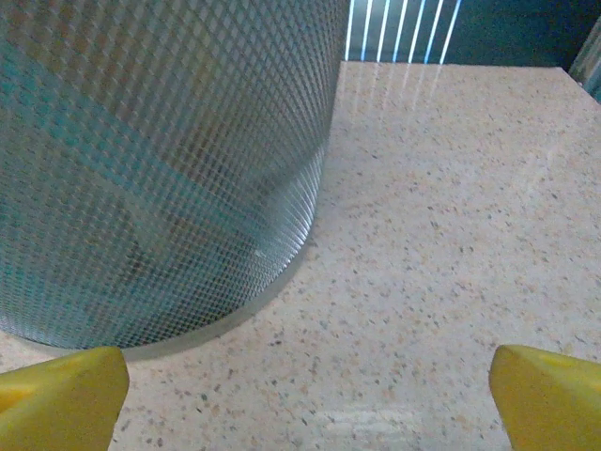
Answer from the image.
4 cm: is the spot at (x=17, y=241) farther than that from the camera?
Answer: yes
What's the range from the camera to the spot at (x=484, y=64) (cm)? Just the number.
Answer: 42.4
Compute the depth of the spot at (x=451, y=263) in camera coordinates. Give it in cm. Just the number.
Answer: 22.7
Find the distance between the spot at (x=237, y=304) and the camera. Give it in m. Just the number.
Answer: 0.178
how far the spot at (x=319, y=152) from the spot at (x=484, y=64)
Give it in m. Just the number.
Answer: 0.361
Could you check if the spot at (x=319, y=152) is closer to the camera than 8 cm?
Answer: no
